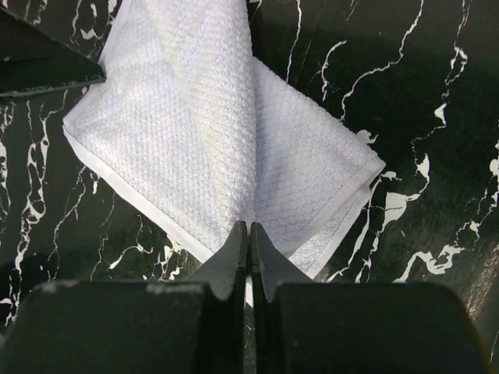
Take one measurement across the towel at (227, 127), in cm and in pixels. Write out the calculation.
Physical size ≈ 14.1 cm
Opposite edges: (152, 219), (273, 73)
Size in pixels = √((273 - 152)² + (219 - 73)²) = 190 px
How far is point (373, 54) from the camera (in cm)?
19.4
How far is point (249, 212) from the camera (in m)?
0.168
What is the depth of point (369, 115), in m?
0.196
